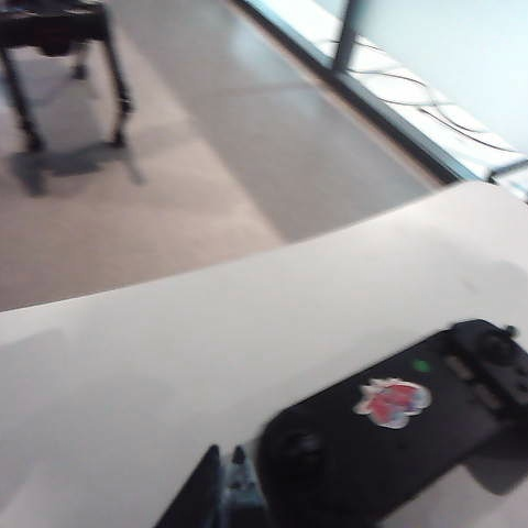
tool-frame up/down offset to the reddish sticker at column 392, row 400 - Down 6.3 inches.
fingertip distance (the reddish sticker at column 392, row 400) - 10.1 inches.
